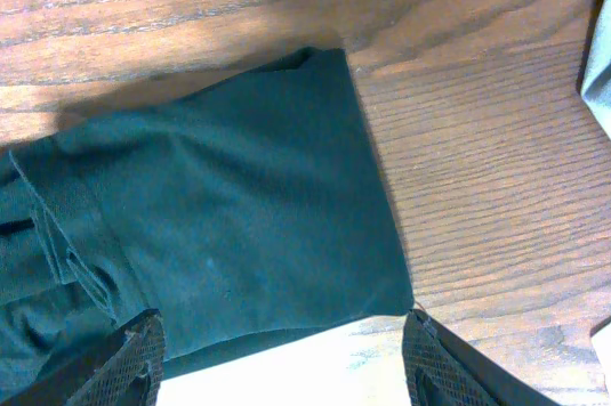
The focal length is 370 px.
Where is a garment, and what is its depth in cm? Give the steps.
Location: (195, 209)
Opposite edges: (106, 115), (175, 373)
Size in the image = sqrt((175 - 106)^2 + (373 - 115)^2) = 267 px
Actual size ≈ 17.1 cm
Distance from the camera = focal length * actual size / size in the image = 370 * 17.1 / 267 = 23.7 cm
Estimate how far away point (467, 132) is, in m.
0.218
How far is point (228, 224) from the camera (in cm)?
22.2
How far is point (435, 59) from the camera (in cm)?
20.9
